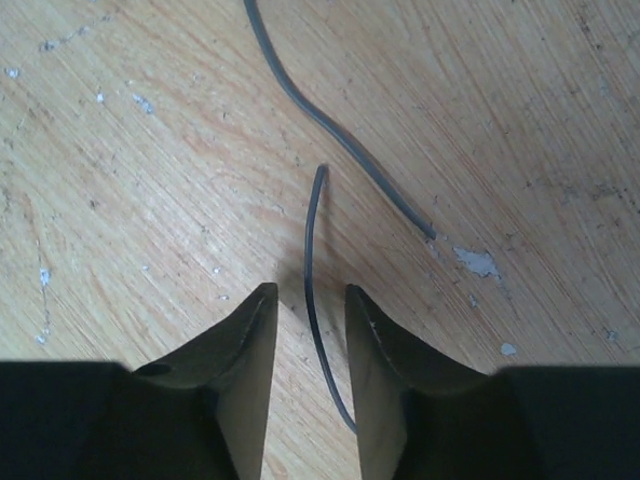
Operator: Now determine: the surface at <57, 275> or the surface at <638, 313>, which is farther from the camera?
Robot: The surface at <57, 275>
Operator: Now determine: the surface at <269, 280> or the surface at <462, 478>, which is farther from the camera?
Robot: The surface at <269, 280>
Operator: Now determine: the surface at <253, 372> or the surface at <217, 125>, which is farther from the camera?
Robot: The surface at <217, 125>
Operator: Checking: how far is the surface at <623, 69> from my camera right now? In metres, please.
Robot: 0.125 meters
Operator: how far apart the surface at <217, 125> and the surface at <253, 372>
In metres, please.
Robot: 0.089 meters
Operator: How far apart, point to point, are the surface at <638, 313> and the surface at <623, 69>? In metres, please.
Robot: 0.080 meters
